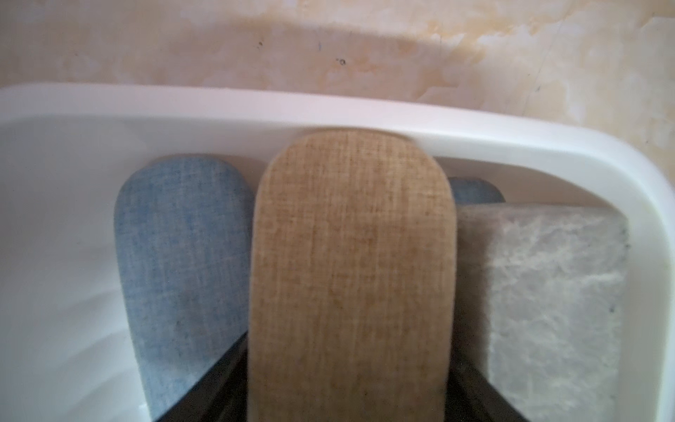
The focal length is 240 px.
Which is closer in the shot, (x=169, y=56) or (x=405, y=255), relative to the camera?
(x=405, y=255)

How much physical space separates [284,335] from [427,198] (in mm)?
52

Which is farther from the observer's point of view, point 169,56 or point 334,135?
point 169,56

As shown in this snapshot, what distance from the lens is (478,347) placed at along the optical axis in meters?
0.074

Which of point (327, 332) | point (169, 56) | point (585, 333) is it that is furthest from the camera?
point (169, 56)

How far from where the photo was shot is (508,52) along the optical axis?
14.3 centimetres

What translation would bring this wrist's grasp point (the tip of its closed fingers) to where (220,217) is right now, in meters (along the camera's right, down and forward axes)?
(-0.051, -0.047, 0.006)

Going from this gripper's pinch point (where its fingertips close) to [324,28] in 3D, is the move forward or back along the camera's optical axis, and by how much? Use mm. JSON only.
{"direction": "forward", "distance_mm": 38}

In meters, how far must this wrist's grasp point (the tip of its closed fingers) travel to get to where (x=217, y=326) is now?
0.053

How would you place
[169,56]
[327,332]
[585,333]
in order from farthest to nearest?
[169,56], [585,333], [327,332]

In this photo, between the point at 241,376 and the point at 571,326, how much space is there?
0.111 metres

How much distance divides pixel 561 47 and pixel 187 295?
24.3cm

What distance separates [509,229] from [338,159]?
0.055m

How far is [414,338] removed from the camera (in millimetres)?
63

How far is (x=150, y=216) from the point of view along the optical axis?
0.100 m

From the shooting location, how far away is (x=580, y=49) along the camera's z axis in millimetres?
147

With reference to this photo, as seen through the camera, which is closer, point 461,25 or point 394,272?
point 394,272

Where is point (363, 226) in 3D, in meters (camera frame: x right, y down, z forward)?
(0.006, 0.004, 0.063)

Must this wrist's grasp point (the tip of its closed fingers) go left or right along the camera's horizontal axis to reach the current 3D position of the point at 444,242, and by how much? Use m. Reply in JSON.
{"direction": "right", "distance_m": 0.029}

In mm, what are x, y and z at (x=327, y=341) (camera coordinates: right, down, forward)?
(-3, 33, 62)

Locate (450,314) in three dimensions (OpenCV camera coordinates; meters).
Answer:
(0.031, 0.028, 0.067)

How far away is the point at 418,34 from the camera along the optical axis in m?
0.138

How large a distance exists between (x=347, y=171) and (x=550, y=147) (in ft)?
0.224

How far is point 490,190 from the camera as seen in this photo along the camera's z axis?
11.6 centimetres

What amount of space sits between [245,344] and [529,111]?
7.62 inches

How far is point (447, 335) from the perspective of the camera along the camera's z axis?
66 millimetres

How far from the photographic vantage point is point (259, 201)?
0.213 feet
